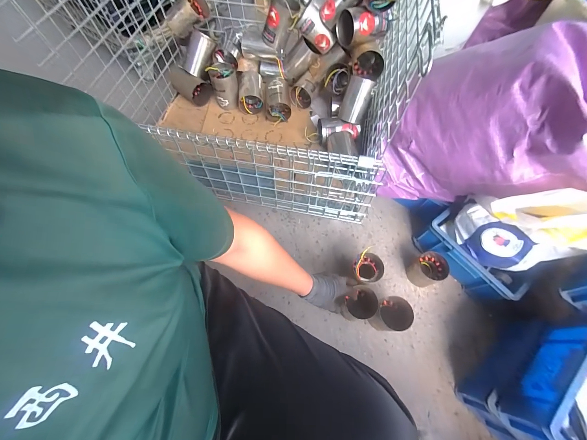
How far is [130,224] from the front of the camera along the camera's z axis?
0.617 feet

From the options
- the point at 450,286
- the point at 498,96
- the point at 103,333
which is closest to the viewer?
the point at 103,333

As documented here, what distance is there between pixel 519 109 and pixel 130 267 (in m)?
0.665

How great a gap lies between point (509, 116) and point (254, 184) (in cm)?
59.5

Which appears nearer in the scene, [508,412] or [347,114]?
[508,412]

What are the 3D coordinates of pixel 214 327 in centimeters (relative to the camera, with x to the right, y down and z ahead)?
(-12.1, 16.4, 38.6)

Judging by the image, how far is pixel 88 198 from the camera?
0.538 feet

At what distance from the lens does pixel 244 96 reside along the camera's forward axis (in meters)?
0.921

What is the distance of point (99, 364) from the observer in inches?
6.98

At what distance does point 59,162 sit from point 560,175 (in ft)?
2.506

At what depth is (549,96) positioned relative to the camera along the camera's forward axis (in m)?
0.439

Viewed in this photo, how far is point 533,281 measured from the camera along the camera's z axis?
700mm

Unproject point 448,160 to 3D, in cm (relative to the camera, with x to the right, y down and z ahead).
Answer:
(38.2, -14.6, 62.5)

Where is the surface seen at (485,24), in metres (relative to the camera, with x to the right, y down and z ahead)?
(0.744, -0.756, 0.983)

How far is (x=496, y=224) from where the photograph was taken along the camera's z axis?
0.659m

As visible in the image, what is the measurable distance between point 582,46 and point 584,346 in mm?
604

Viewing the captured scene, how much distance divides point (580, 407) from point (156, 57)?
160.0 cm

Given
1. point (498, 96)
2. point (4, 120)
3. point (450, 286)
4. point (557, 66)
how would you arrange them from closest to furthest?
point (4, 120), point (557, 66), point (498, 96), point (450, 286)

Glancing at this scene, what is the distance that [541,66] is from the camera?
44.3 cm

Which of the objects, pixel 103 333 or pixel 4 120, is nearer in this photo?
pixel 4 120

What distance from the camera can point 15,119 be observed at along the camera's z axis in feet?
0.465

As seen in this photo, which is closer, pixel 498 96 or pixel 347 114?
pixel 498 96

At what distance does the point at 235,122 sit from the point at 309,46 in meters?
0.373
